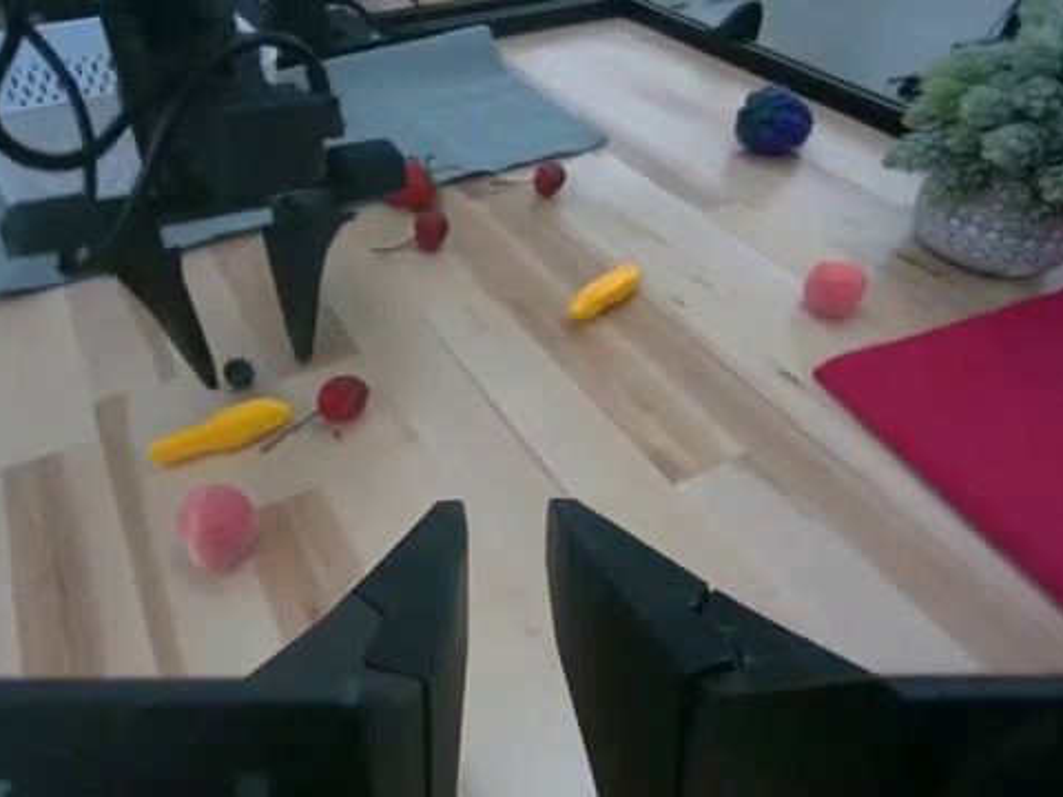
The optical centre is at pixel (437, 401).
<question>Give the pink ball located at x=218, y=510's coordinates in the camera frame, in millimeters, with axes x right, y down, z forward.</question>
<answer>(-85, 41, 274)</answer>
